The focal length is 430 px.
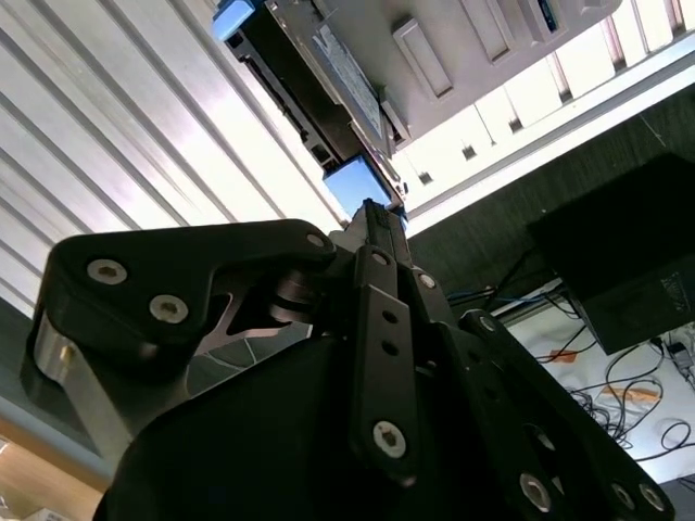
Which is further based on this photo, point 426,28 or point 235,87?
point 235,87

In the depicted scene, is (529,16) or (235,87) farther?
(235,87)

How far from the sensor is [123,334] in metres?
0.069

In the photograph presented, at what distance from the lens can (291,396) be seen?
71mm

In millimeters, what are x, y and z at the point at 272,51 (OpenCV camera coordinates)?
(-28, -79, 164)

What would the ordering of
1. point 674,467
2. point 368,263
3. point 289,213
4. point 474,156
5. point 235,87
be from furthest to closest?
point 674,467 → point 289,213 → point 474,156 → point 235,87 → point 368,263

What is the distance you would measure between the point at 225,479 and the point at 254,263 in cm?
5.0

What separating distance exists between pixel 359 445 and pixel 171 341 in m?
0.035

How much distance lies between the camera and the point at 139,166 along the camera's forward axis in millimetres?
351

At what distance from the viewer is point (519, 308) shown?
1319 millimetres

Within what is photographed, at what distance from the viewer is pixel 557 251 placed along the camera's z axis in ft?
3.691

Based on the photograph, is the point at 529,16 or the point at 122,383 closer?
the point at 122,383

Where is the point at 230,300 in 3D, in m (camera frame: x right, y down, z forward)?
(-0.027, 0.010, 0.100)

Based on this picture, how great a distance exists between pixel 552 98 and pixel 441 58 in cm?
9.2

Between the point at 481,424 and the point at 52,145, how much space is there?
392mm

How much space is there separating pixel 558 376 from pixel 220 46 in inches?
57.85

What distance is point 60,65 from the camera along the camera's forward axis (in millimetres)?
311

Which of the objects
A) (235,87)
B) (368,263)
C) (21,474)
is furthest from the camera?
(21,474)

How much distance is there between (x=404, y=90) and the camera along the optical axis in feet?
1.005

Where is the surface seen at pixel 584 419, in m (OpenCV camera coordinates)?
(0.049, 0.033, 0.088)

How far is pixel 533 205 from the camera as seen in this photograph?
4.008 ft

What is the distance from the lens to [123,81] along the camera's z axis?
0.316 metres

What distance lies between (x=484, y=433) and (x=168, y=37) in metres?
0.329
